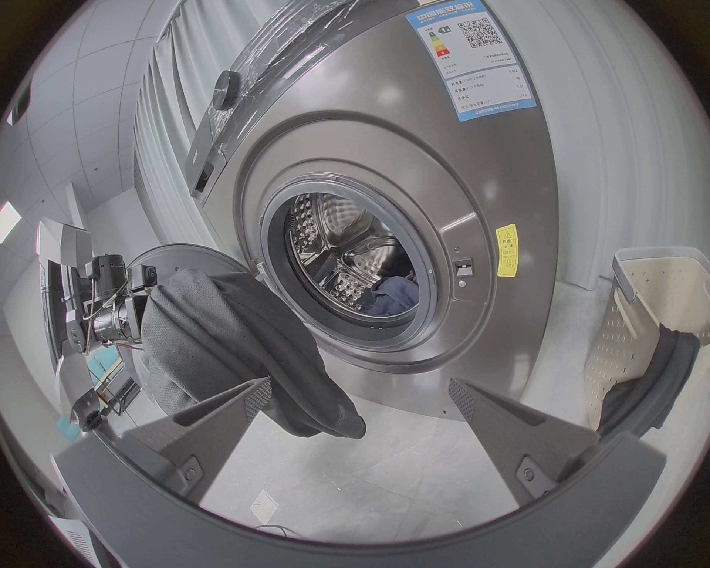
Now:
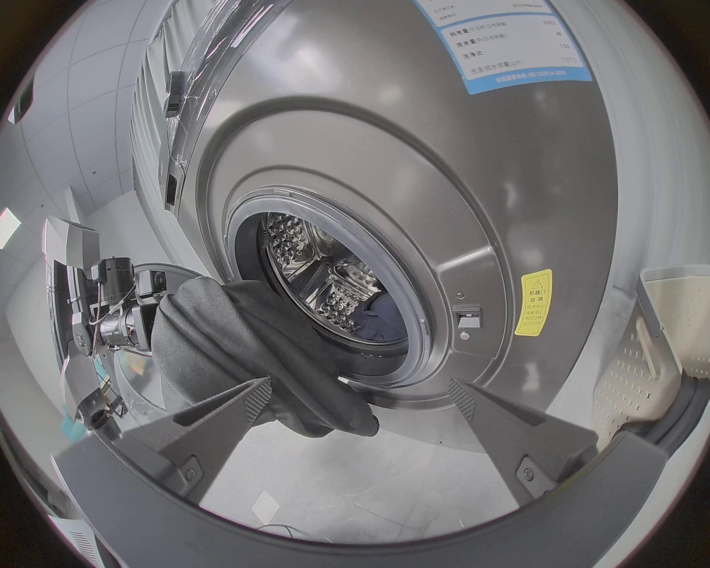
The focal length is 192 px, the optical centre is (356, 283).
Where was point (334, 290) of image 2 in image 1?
[341, 278]
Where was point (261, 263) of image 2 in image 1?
[285, 245]
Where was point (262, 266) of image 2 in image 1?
[285, 248]
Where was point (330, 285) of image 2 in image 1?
[337, 274]
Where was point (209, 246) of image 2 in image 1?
[235, 230]
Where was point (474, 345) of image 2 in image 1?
[469, 292]
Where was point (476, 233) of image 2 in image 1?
[465, 204]
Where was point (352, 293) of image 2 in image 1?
[358, 281]
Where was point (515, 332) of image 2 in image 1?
[497, 274]
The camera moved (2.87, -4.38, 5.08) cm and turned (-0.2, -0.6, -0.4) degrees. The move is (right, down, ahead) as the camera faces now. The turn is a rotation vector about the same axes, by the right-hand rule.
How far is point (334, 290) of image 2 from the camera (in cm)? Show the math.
Same point in image 1: (341, 278)
Lens distortion: small
Corrected for the turn = (341, 278) rotated by (0.2, 0.6, 0.4) degrees = (343, 277)
Disparity in y = 277 - 290 = -13 px
Pixels from centre = 277 - 283 = -6 px
Depth = (focal length * move down - pixels from centre * move ahead) / disparity = (192 * (-4.38) - (-6) * 5.08) / (-13) = (-840.96 - (-30.48)) / (-13) = -810.48 / (-13) = 62.3 cm
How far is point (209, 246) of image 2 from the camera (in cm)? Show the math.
Same point in image 1: (235, 230)
Lens distortion: too large to triangulate
Depth ≈ 30.2 cm
